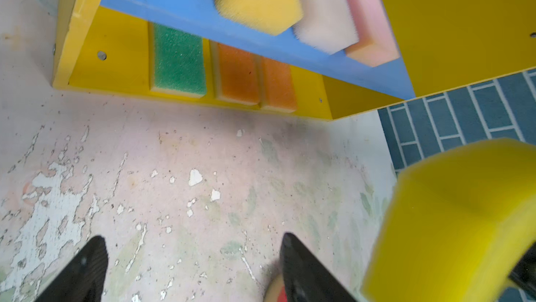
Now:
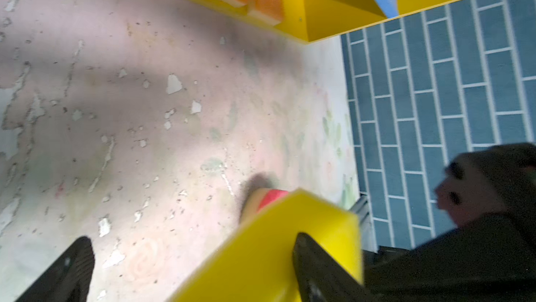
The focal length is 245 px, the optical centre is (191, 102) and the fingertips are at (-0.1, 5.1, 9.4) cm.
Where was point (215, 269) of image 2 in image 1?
out of view
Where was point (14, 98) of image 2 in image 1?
[81, 200]
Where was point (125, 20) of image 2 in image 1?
[157, 133]
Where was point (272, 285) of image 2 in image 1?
out of view
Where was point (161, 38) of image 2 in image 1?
[185, 141]
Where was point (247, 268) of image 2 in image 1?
out of view
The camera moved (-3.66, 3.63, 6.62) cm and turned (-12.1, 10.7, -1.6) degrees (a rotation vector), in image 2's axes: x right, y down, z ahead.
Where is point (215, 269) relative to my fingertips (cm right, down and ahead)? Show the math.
Same point in image 1: out of view, so can't triangulate
Depth ≈ 8.8 cm
Right of the camera ≈ 0.9 cm
Down from the camera ≈ 5.5 cm
From the fingertips = (right, down, depth) − fingertips = (0.9, 5.5, 8.8) − (-0.1, 5.1, 9.4) = (1.0, 0.4, -0.6) cm
If I closed now, would that point be between the fingertips? yes
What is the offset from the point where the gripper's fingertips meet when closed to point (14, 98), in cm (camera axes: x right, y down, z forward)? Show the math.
Same point in image 1: (81, 200)
Lens distortion: small, but non-square pixels can throw off triangulation
Depth ≈ 15.0 cm
Right of the camera = (x − centre x) × depth ÷ focal length = (14 − 191) × 15.0 ÷ 245 = -10.8 cm
Down from the camera = (y − centre y) × depth ÷ focal length = (98 − 102) × 15.0 ÷ 245 = -0.2 cm
From the fingertips = (right, down, depth) − fingertips = (-10.8, -0.2, 15.0) − (-0.1, 5.1, 9.4) = (-10.7, -5.3, 5.6) cm
If I closed now, would that point be between the fingertips? no
